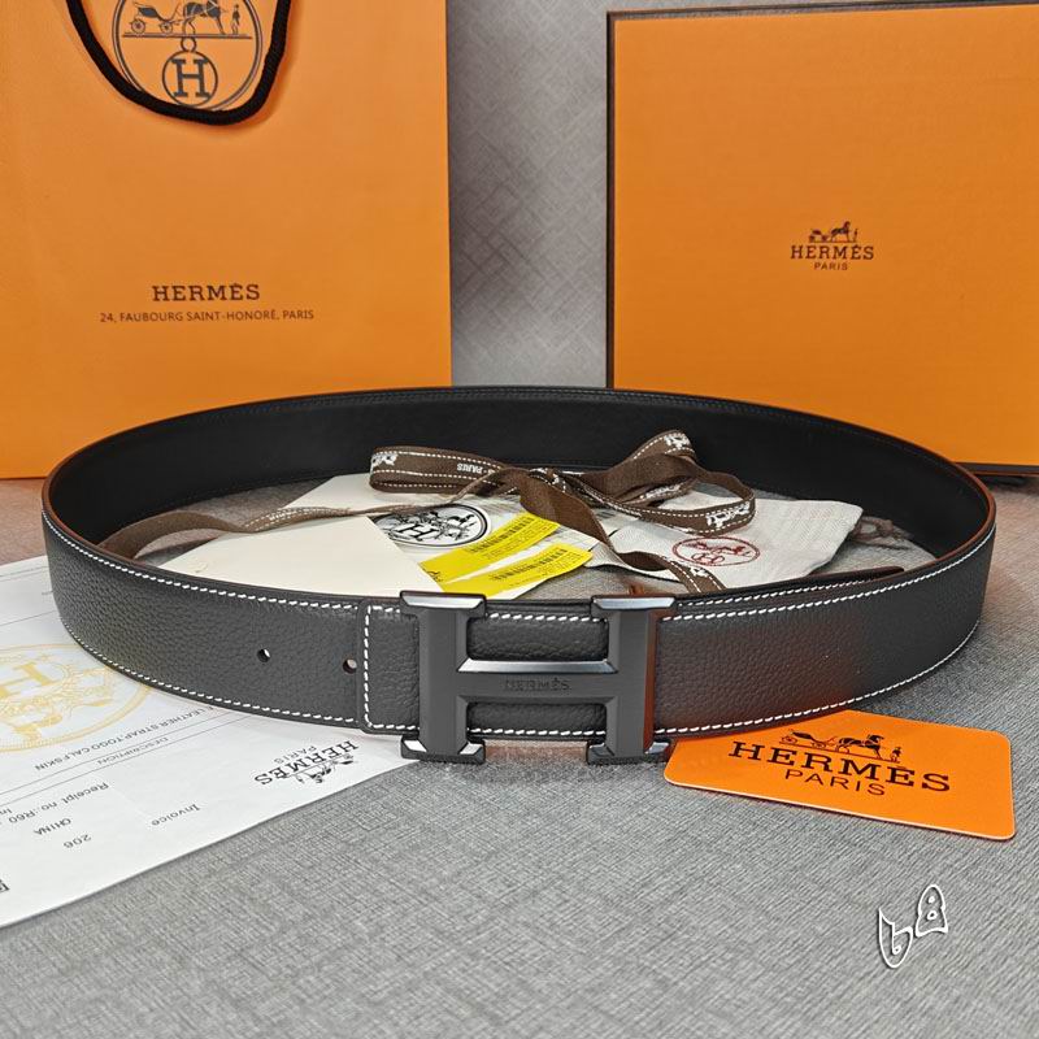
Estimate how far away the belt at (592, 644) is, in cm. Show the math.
Endpoints: (47, 573), (988, 573)
Physical size ≈ 34.8 cm
Size in pixels = 988 - 47 = 941 px
Focal length ≈ 1240 px
Depth = focal length · physical size / size in pixels = 1240 · 34.8 / 941 = 45.9 cm
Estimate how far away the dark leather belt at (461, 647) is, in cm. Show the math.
Endpoints: (47, 575), (987, 575)
Physical size ≈ 34.7 cm
Size in pixels = 987 - 47 = 940 px
Depth = focal length · physical size / size in pixels = 1240 · 34.7 / 940 = 45.8 cm
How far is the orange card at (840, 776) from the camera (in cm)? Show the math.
Endpoints: (673, 748), (1013, 800)
Physical size ≈ 9.4 cm
Size in pixels = √((1013 - 673)² + (800 - 748)²) = 344 px
Depth = focal length · physical size / size in pixels = 1240 · 9.4 / 344 = 33.9 cm
